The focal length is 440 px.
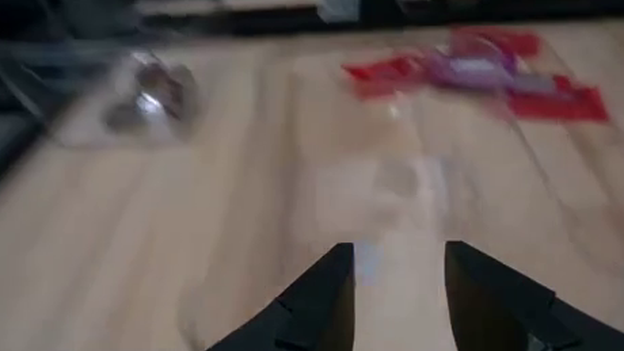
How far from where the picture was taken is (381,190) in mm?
356

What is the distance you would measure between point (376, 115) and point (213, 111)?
0.569 ft

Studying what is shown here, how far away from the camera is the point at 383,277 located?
290mm

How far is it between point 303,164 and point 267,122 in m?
0.08

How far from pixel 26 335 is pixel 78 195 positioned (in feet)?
0.44

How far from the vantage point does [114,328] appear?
28.6cm

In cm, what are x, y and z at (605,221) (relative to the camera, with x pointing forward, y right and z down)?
(30.1, 21.6, 3.4)

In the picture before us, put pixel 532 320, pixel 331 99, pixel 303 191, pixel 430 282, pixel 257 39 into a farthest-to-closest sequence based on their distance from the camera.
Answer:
pixel 257 39 → pixel 331 99 → pixel 303 191 → pixel 430 282 → pixel 532 320

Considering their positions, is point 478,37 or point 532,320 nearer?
point 532,320

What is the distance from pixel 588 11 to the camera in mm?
572

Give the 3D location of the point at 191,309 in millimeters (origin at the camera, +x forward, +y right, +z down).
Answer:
(290, -77, 87)

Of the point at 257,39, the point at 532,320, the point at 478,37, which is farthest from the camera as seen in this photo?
the point at 257,39

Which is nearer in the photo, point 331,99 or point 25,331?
point 25,331

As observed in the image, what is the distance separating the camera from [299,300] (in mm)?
74

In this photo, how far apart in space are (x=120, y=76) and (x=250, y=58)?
0.16m

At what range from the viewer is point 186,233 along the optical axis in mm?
344

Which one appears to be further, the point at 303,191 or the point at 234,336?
the point at 303,191

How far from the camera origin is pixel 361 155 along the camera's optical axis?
0.40 metres

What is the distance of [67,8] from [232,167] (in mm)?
2298

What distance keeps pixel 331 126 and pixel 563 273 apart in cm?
24.5

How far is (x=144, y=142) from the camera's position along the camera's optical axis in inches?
17.62

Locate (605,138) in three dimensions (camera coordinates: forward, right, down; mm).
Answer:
(374, 266, -34)

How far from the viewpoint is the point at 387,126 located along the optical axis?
0.42 metres
